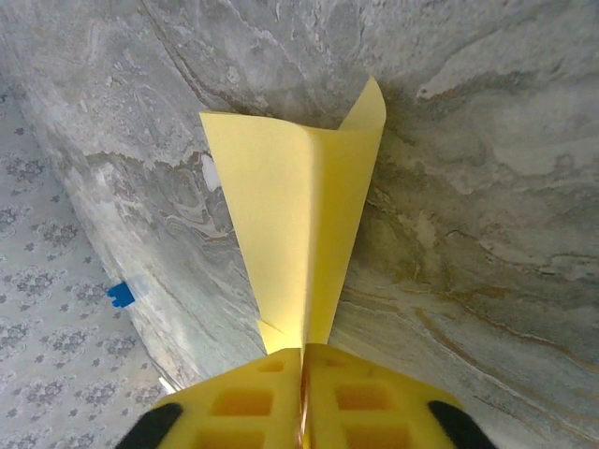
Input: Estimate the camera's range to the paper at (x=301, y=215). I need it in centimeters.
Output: I'd say 11.8 cm.
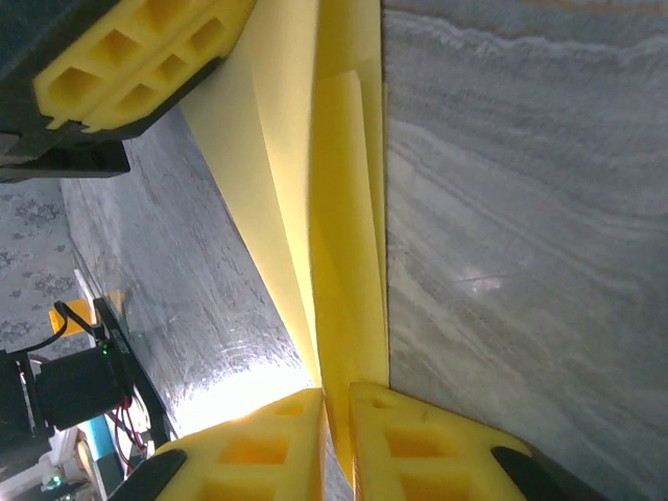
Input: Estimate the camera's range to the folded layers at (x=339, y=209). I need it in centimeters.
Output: I'd say 8.7 cm.
